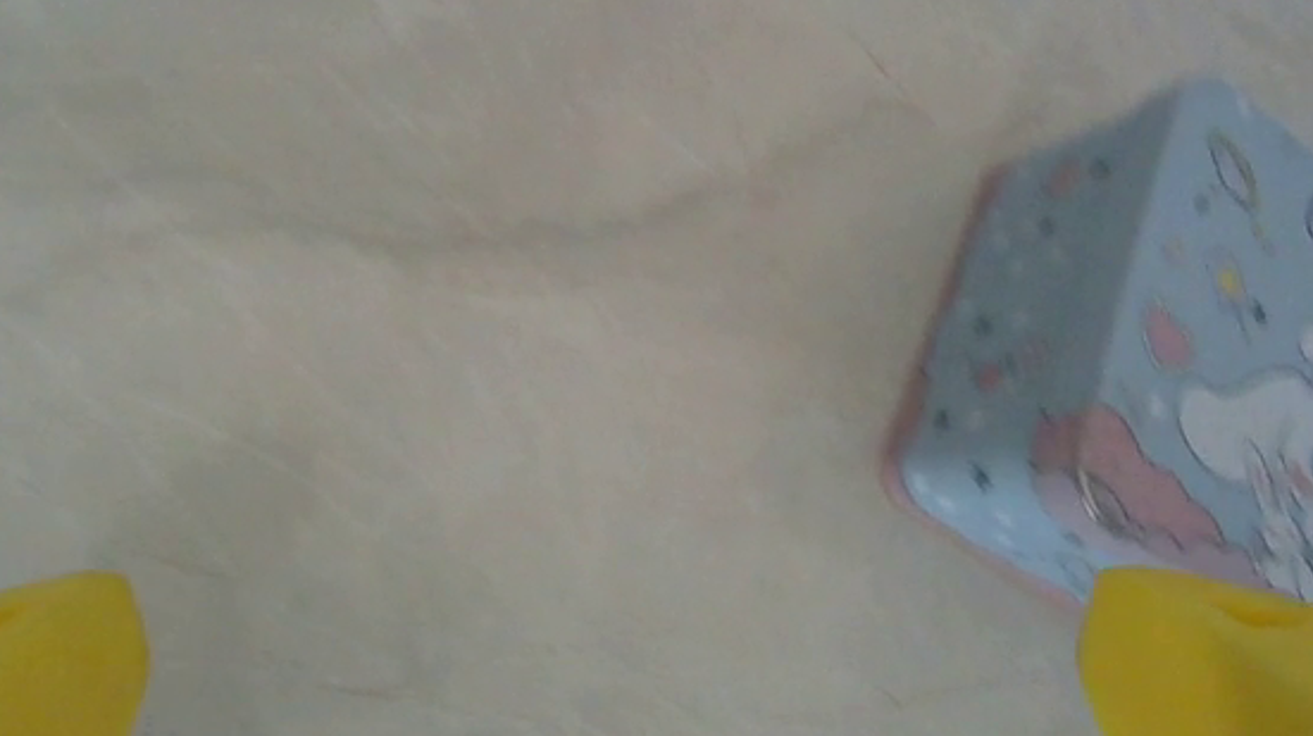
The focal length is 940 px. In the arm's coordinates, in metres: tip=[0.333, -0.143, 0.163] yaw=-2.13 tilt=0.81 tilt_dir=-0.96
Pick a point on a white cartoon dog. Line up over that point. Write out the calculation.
White cartoon dog: pixel (1292, 437)
Where the gripper would land: (382, 569)
Offset right in the image ≈ 0.208 m
Offset up in the image ≈ 0.028 m
Image right, in the arm's axes = (cos(yaw), sin(yaw)) = (cos(-2.13), sin(-2.13)) = (-0.531, -0.848)
Image up, in the arm's axes = (-sin(yaw), cos(yaw)) = (0.848, -0.531)
Move = offset right * image right + offset up * image up = 0.208 * (-0.531, -0.848) + 0.028 * (0.848, -0.531) = (-0.087, -0.191) m
Target = tip + move = (0.333, -0.143) + (-0.087, -0.191) = (0.246, -0.334) m
Distance to move = sqrt((-0.087)^2 + (-0.191)^2) = 0.210 m
Already lined up (within 0.02 m)? 0.210 >= 0.02, so no
